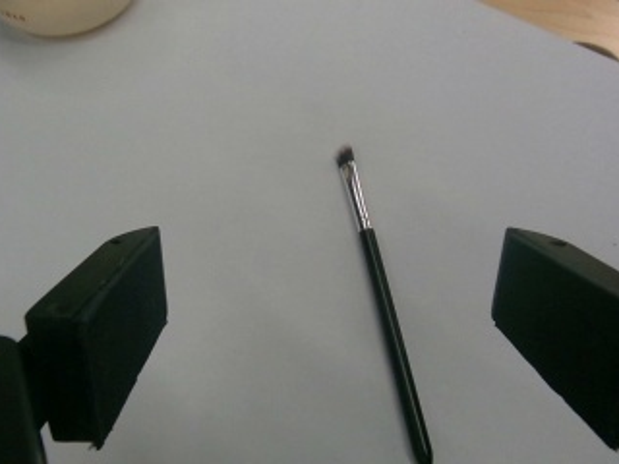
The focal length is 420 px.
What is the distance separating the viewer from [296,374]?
17.9 cm

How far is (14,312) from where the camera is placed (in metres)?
0.19

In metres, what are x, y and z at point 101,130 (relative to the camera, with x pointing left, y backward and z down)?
(0.120, -0.236, -0.059)

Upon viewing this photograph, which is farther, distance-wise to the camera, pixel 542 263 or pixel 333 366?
pixel 333 366

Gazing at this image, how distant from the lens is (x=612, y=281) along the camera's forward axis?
0.07 m

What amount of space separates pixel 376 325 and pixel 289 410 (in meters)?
0.05

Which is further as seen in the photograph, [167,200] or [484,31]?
[484,31]

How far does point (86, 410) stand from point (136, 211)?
162mm

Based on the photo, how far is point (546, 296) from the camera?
0.09 metres

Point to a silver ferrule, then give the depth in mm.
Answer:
(358, 198), 219 mm

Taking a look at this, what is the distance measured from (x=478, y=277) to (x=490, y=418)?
6.2cm

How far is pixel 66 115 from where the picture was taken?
0.24 metres

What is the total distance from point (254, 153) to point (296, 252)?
6.4cm

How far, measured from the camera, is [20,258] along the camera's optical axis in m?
0.20

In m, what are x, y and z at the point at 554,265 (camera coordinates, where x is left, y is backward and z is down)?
(-0.047, -0.083, 0.007)

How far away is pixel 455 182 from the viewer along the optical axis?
22.6cm

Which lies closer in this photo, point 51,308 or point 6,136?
point 51,308

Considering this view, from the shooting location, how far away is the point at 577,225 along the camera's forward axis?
21.6cm
